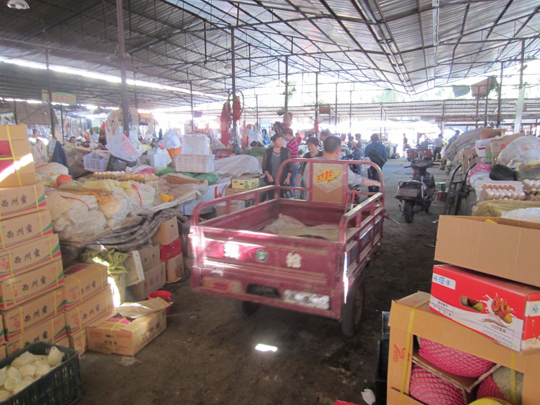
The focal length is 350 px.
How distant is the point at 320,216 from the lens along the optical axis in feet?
14.3

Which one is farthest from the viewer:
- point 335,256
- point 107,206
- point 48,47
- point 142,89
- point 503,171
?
point 142,89

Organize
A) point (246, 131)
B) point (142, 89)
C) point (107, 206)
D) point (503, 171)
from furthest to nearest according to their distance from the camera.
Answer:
1. point (142, 89)
2. point (246, 131)
3. point (503, 171)
4. point (107, 206)

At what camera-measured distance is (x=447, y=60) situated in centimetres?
1425

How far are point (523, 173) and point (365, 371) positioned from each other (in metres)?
3.59

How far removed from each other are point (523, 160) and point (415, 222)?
2.86 metres

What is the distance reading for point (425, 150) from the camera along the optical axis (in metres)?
21.3

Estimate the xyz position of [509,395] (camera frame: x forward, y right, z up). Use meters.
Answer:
(1.61, 1.10, -0.89)

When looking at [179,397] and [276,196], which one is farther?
[276,196]

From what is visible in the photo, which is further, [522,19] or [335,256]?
[522,19]

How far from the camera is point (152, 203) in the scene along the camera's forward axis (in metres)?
4.49

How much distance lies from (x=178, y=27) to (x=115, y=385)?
13.2m

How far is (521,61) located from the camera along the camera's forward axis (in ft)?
36.8

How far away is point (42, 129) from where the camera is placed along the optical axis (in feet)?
66.2

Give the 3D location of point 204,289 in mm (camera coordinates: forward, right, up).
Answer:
(3025, -564, -754)

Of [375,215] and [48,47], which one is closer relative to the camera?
[375,215]

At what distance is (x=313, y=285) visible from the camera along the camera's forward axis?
2.60m

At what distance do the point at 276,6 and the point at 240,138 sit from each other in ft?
15.5

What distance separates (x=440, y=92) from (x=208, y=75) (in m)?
28.0

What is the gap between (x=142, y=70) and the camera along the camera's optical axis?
17.2 m

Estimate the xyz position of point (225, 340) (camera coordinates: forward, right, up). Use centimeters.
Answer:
(326, -42, -128)

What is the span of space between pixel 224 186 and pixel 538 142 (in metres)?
5.39

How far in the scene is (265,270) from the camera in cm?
279
